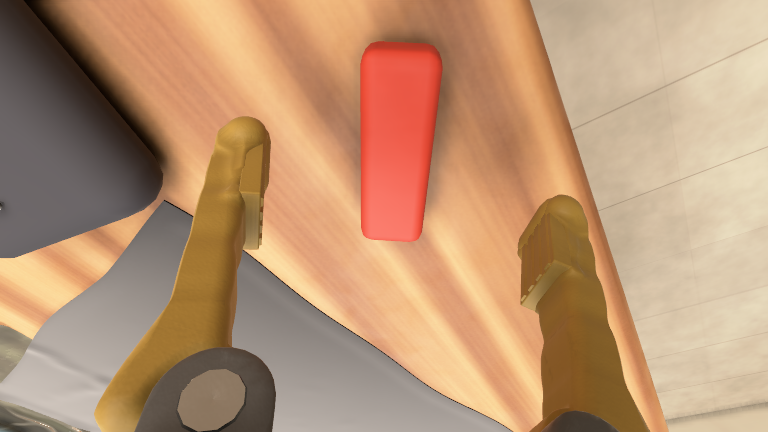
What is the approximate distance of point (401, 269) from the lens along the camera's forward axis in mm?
219

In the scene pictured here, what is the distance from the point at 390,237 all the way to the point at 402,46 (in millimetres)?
85

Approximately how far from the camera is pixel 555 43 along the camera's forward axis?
0.806 m

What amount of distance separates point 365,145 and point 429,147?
2.7 centimetres

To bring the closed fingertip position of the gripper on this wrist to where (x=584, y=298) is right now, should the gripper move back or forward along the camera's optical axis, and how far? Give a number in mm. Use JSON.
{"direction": "back", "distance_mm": 40}

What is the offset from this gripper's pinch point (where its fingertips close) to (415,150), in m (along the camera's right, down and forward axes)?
(0.005, -0.016, 0.010)

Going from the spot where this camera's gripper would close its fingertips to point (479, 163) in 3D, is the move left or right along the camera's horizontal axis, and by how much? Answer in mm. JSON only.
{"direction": "right", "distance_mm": 39}

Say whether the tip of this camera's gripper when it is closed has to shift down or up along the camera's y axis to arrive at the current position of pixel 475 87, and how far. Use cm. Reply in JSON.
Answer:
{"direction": "up", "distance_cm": 4.5}

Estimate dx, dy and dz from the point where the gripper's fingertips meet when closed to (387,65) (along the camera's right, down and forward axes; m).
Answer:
(-0.007, -0.043, -0.009)

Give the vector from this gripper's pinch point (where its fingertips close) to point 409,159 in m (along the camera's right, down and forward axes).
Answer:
(0.003, -0.013, 0.012)

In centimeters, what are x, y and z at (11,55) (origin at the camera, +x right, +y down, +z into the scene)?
(-13.2, -5.7, 12.4)

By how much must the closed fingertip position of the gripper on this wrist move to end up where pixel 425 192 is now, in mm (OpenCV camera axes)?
(11, 0, 25)

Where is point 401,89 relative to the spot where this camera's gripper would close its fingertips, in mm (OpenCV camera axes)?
(-1, -36, -4)

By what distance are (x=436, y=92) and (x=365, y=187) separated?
0.167 feet

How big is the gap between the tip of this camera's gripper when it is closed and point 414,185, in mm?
21

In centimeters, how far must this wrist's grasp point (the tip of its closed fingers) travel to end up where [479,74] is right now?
6.1

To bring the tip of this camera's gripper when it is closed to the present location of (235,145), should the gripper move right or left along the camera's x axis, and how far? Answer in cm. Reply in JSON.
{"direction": "left", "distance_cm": 5.4}

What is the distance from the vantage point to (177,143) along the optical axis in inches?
6.90

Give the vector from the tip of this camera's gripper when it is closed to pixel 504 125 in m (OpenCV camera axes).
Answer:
(0.048, -0.031, 0.026)

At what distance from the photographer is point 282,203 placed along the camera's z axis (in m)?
0.194
